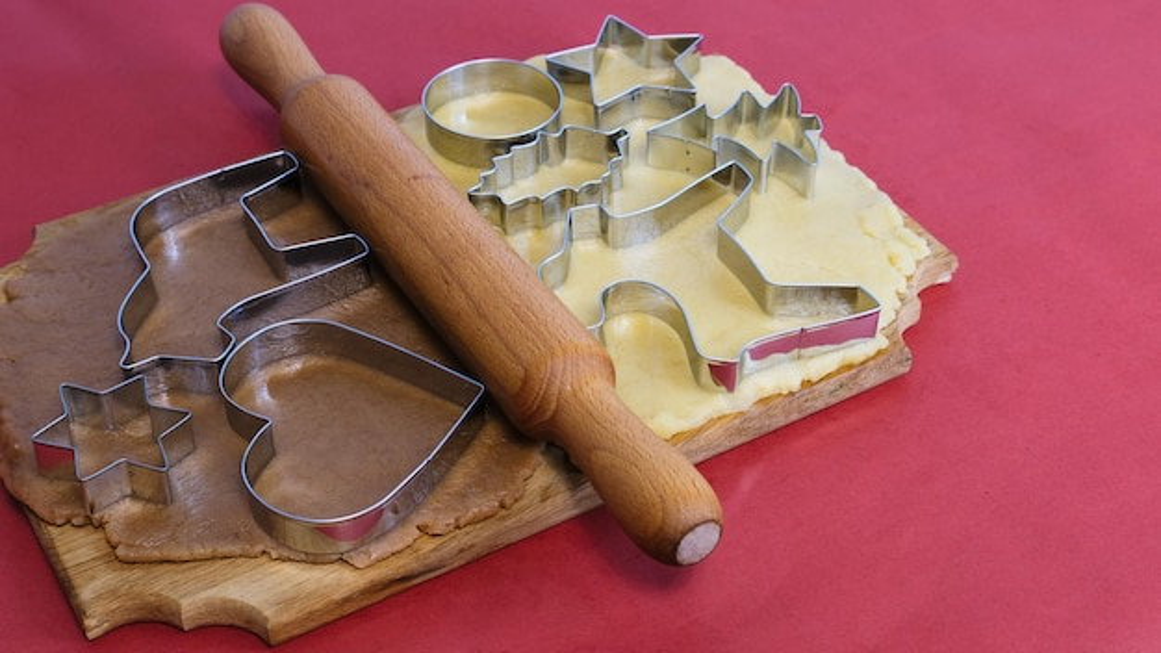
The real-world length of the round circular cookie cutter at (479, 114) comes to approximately 7 centimetres.
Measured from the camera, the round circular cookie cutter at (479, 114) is 112 centimetres away.
